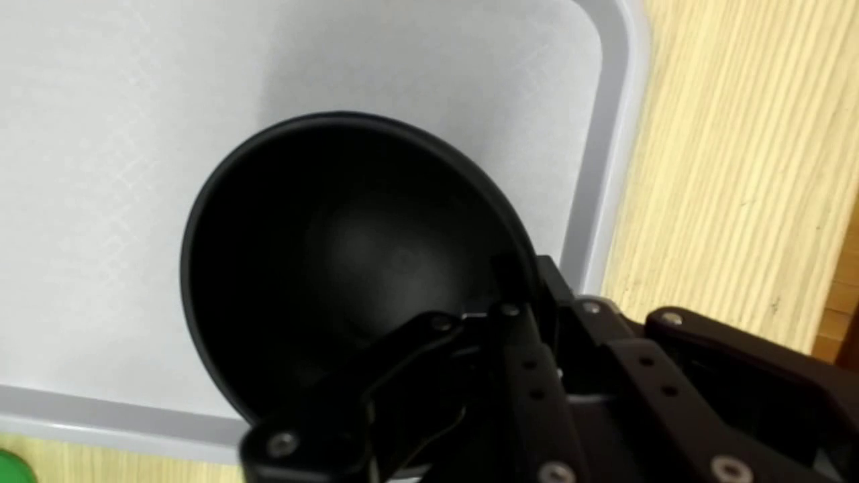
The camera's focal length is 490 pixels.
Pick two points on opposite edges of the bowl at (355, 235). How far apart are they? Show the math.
Real span ≈ 11.4 cm
Edge pixels: (184, 312), (481, 170)
Apparent span = √((481 − 184)² + (312 − 170)²) = 329 px
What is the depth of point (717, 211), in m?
0.273
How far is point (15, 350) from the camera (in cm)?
28.9
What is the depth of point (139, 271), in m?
0.280
